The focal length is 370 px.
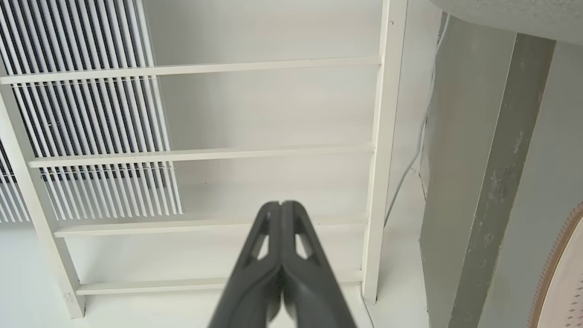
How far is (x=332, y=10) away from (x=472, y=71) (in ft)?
1.126

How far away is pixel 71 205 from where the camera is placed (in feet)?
3.049

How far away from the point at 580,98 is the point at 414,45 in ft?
1.482

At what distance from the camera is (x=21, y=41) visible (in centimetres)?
73.6

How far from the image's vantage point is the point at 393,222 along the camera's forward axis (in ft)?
3.645

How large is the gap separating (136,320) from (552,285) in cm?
96.7

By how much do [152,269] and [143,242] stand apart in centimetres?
8.6

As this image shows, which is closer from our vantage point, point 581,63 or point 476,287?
point 581,63

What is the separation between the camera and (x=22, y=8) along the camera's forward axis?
27.81 inches

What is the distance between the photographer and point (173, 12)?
0.832 metres

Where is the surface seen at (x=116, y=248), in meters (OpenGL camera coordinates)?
(-0.508, -0.244, -1.020)

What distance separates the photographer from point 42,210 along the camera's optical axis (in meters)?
0.852

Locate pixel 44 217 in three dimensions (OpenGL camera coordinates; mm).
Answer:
(-612, -132, -861)

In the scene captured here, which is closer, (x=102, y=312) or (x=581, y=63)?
(x=581, y=63)

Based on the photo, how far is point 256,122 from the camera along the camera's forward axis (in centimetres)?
97.8

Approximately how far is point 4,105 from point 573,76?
1.044 metres

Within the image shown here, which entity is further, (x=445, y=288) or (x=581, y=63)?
(x=445, y=288)

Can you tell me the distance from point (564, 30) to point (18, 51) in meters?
0.919

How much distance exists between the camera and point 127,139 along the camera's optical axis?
33.94 inches

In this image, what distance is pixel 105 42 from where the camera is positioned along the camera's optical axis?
0.758 m

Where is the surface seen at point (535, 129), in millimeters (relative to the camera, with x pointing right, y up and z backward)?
(416, 59, -645)
